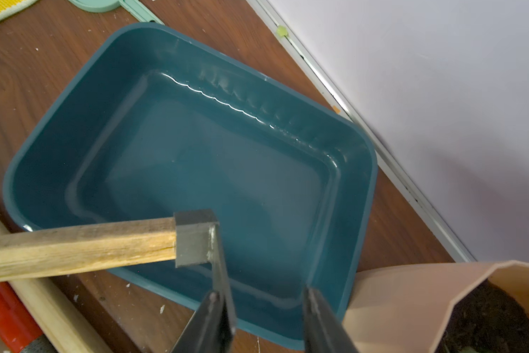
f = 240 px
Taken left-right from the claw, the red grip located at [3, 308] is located 256 millimeters left.
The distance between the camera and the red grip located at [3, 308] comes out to 235 millimeters.
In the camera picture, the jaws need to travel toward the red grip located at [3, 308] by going down.
